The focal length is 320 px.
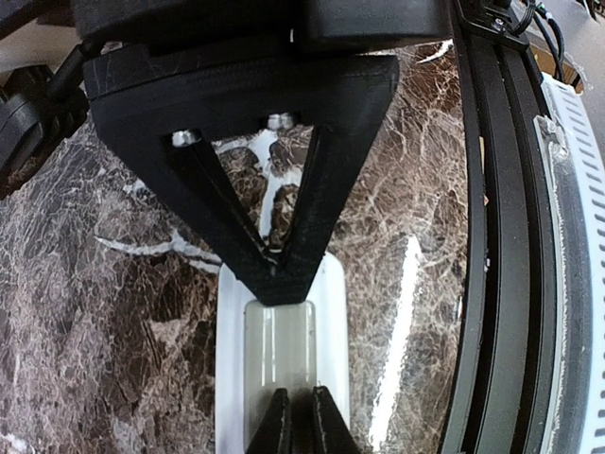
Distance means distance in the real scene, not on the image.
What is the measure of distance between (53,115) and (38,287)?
4.38 inches

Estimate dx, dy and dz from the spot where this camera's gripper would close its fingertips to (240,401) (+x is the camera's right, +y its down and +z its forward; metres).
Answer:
(-0.022, 0.008, 0.012)

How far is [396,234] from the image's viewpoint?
14.5cm

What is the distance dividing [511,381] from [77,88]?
0.674 ft

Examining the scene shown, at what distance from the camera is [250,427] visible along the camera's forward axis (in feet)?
0.31

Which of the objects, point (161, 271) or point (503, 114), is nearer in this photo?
point (161, 271)

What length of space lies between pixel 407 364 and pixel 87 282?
0.15 metres

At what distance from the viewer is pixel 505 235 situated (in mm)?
143

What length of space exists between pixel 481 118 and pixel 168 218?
199mm

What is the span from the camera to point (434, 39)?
3.3 cm

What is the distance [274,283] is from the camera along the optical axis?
0.326 feet

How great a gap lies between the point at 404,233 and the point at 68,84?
5.67 inches

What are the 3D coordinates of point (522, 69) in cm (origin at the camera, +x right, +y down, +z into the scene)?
(18.9, -13.2, 20.1)

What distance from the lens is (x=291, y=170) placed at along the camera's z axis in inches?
6.25

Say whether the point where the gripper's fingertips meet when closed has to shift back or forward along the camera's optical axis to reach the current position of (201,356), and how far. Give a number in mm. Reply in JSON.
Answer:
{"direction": "forward", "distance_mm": 31}

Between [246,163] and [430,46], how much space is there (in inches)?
6.71

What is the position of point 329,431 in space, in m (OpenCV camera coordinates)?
(0.008, 0.048, 0.066)

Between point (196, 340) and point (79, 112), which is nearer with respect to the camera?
point (79, 112)

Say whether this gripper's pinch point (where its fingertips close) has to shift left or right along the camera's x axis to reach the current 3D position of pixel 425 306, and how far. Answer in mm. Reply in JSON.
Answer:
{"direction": "right", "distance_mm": 55}

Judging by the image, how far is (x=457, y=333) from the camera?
125mm

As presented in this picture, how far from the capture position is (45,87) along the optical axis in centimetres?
7.0

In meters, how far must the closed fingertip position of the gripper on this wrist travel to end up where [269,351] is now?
0.02

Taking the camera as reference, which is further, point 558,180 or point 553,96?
point 553,96

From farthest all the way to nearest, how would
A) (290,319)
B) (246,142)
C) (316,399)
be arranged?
(246,142) → (290,319) → (316,399)

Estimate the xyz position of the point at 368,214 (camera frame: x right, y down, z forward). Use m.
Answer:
(0.034, -0.007, 0.149)

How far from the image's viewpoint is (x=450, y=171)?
0.16m

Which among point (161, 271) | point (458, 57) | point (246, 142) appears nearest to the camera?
point (161, 271)
